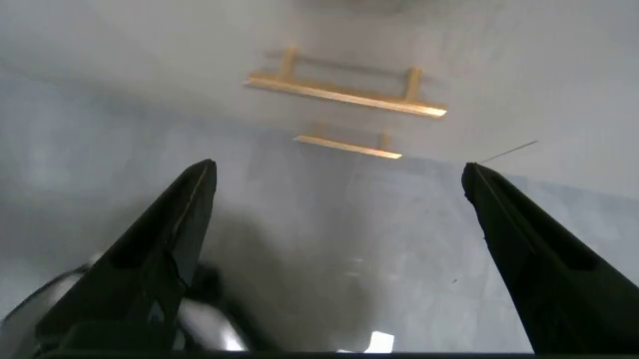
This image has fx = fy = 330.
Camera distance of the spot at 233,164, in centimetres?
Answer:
Its depth is about 67.2 cm.
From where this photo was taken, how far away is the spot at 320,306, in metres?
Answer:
Around 0.659 m.
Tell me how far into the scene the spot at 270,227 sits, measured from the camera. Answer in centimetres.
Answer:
The camera is 66.0 cm from the spot at 270,227.
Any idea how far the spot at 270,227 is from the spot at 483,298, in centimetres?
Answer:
Straight line: 42.1 cm.
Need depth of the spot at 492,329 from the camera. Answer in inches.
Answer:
That's 23.5 in.
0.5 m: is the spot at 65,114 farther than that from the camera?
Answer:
Yes.
